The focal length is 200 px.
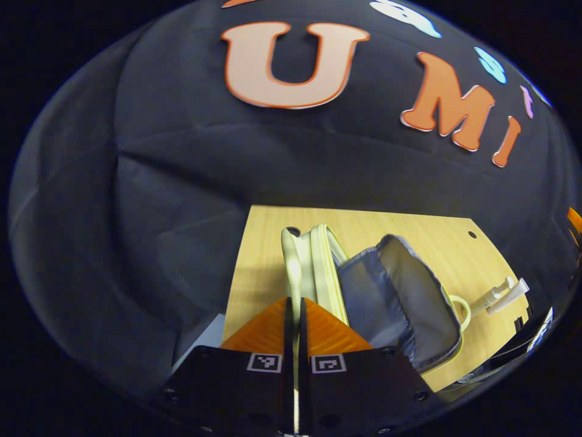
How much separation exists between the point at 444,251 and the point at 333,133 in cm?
51.2

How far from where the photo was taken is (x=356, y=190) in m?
0.551

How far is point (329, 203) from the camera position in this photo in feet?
1.974

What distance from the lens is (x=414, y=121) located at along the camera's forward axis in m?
0.351

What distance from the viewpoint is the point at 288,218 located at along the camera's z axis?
611 mm

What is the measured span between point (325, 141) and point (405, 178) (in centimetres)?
26.8

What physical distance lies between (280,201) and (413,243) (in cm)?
44.4

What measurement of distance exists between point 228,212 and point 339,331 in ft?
1.963

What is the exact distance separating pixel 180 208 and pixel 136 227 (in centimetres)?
16.7

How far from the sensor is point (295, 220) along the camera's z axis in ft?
2.006

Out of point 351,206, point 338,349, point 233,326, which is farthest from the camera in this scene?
point 351,206

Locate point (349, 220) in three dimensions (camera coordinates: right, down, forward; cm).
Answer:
(19.5, 0.5, 62.6)

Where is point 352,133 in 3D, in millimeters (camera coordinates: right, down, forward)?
(148, -237, 416)

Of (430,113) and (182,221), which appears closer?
(430,113)

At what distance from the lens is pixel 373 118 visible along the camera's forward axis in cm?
37.4

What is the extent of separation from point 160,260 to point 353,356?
2.298 ft

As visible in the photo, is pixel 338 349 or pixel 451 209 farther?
pixel 451 209

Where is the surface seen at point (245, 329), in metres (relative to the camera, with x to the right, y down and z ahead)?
(-0.028, 0.074, 0.095)

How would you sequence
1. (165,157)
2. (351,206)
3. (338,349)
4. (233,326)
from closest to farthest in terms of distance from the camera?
(338,349) → (233,326) → (165,157) → (351,206)

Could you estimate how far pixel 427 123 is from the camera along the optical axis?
345 millimetres

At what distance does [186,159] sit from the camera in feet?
1.522

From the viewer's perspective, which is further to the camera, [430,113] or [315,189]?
[315,189]

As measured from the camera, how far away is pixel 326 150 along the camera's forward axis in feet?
1.513
